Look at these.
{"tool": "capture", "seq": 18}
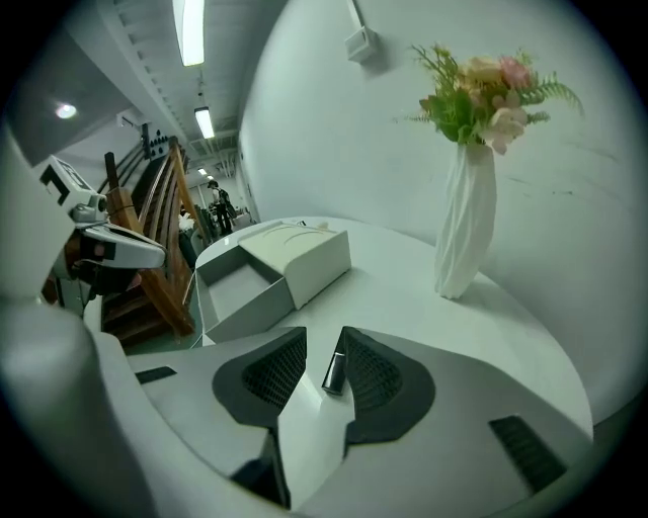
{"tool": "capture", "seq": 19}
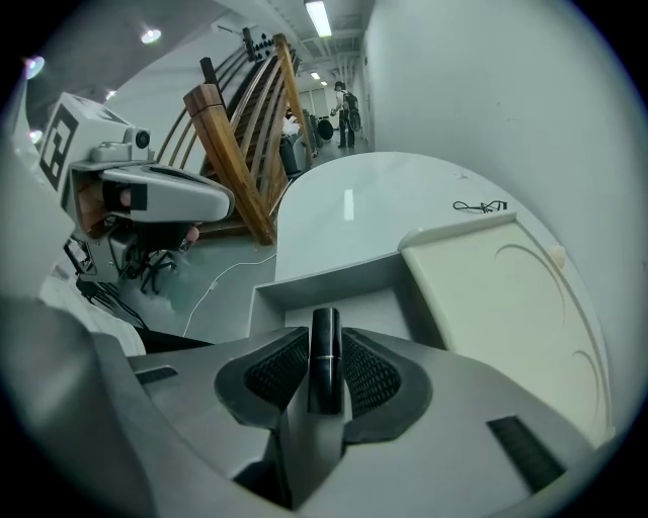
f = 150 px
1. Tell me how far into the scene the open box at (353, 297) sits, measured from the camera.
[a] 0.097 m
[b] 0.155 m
b
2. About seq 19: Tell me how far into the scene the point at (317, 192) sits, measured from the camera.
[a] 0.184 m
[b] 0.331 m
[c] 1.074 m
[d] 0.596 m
b
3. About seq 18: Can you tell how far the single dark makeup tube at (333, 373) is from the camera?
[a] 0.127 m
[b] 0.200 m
a
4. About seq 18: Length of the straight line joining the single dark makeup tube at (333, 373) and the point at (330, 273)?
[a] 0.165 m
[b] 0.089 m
a
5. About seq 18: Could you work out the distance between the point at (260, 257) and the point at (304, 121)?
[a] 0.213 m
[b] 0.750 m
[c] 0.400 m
b
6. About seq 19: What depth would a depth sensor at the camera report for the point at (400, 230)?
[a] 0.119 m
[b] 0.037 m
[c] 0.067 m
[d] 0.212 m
d
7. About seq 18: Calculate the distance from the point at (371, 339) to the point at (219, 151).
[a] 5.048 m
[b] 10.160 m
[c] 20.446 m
a
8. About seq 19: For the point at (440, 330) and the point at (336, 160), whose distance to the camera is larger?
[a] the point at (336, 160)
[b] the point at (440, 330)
a
